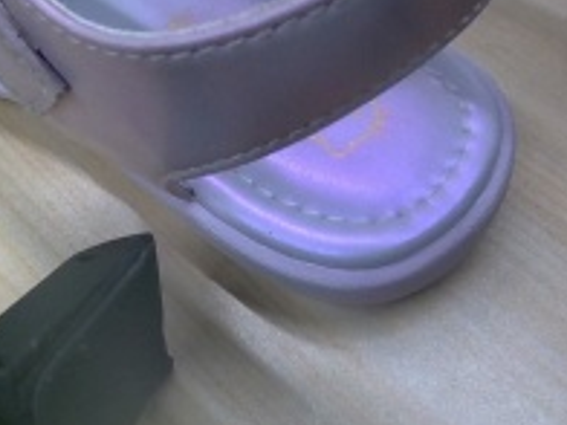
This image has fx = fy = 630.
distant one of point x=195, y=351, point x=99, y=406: Point x=195, y=351.
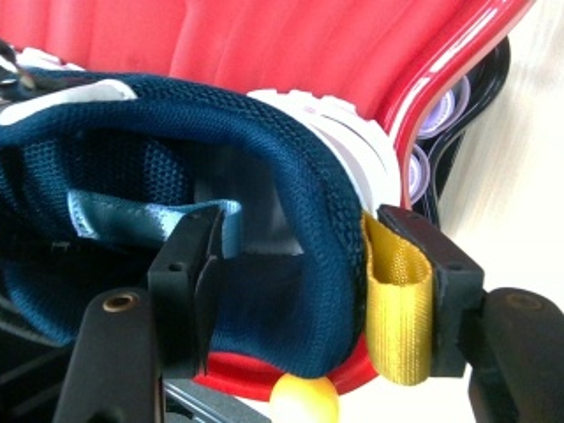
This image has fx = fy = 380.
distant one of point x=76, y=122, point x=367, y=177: Point x=367, y=177.
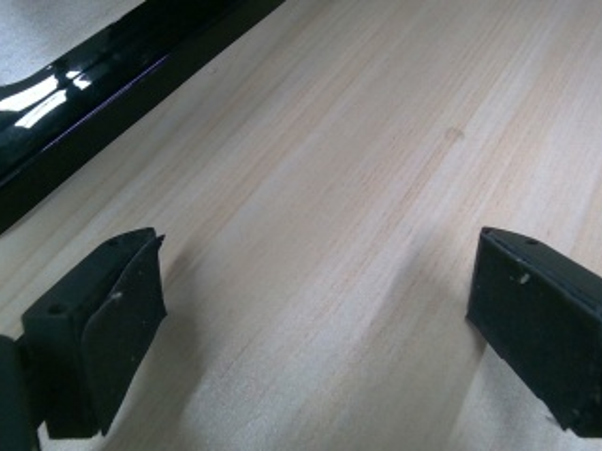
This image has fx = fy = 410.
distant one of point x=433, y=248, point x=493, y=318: Point x=433, y=248.
